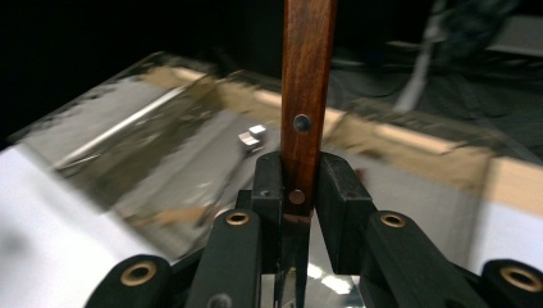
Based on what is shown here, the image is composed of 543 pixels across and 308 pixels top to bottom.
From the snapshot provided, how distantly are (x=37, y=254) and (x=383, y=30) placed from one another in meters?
1.578

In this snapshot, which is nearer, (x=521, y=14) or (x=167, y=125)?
(x=167, y=125)

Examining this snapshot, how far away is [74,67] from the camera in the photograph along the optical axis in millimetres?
661

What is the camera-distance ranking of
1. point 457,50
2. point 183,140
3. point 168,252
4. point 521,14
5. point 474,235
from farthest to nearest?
point 521,14 > point 457,50 > point 183,140 > point 168,252 > point 474,235

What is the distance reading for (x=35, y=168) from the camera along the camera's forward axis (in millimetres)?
445

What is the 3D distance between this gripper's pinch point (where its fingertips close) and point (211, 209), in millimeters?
255

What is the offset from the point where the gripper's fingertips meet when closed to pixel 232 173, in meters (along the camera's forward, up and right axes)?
(0.269, -0.021, -0.062)

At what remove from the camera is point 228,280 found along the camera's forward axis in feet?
0.161

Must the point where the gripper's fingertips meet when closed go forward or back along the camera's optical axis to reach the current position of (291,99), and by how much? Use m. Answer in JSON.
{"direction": "back", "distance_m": 0.034}

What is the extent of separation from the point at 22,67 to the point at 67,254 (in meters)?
0.449

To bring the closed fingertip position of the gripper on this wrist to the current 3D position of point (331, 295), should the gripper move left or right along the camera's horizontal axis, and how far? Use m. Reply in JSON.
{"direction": "right", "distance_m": 0.048}

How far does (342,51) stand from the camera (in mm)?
1710

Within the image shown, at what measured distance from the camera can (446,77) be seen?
156.1 centimetres

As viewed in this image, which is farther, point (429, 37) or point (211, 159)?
point (429, 37)

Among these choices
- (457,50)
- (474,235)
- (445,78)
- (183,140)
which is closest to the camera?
(474,235)

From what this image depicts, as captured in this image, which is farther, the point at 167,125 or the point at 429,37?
the point at 429,37

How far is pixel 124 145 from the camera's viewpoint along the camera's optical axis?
1.159 feet

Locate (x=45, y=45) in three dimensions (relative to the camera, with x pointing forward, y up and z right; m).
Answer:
(0.595, 0.233, -0.486)

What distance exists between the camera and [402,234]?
0.061m

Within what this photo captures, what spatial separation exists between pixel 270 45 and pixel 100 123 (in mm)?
1068

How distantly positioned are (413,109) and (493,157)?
4.188ft

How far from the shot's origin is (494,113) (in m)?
1.337

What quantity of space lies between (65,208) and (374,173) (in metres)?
0.417

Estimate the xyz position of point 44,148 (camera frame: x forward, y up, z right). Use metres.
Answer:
(0.414, 0.009, -0.340)

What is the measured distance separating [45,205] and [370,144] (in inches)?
18.03

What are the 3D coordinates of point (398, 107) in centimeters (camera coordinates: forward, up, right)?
(145.9, 24.5, 67.2)

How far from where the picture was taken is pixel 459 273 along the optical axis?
50 mm
